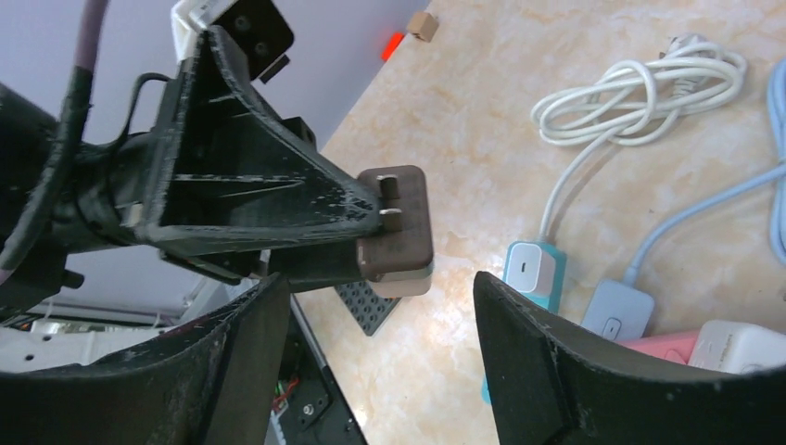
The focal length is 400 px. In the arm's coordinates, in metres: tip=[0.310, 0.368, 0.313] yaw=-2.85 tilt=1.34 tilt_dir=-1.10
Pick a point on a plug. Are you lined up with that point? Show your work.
Plug: pixel (617, 314)
Spot straight below the gripper: (382, 280)
Gap right in the picture: about 0.044 m
Gap up in the picture: about 0.022 m, ignoring height (the point only appears below the landing spot because of the viewpoint)
Picture right, in the arm's axes = (cos(yaw), sin(yaw)) = (cos(-2.85), sin(-2.85)) = (-0.958, -0.287)
Picture up, in the arm's axes = (-sin(yaw), cos(yaw)) = (0.287, -0.958)
Move = gap right * picture right + gap up * picture up = 0.044 * (-0.958, -0.287) + 0.022 * (0.287, -0.958) = (-0.036, -0.034) m
Goal = tip + move = (0.310, 0.368) + (-0.036, -0.034) = (0.274, 0.334) m
Length of the move = sqrt((-0.036)^2 + (-0.034)^2) = 0.050 m
Lined up (within 0.02 m)? 0.050 >= 0.02, so no
